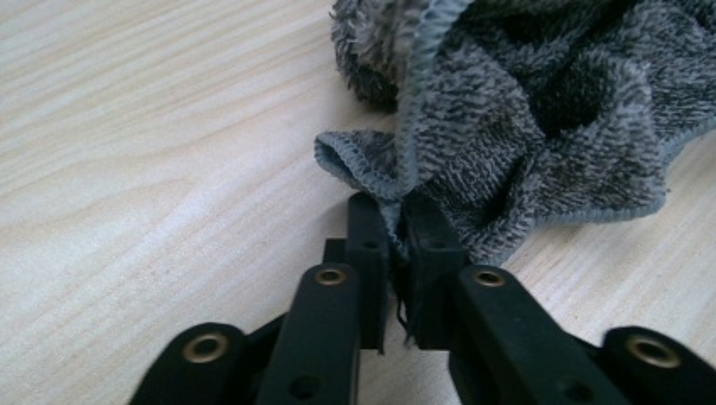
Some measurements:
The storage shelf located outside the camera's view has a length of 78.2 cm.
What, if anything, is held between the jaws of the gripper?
The edge of a grey cloth.
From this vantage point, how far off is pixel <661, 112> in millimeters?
96 mm
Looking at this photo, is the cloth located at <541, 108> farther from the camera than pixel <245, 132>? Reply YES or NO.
NO
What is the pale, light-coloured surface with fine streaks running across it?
A surface with a wood-grain finish.
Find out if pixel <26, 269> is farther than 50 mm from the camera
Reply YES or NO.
YES
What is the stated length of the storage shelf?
The storage shelf is stated to be 78.2 cm long.
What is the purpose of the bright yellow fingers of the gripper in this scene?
The gripper's fingers are black, not yellow; they are pinching the fabric.
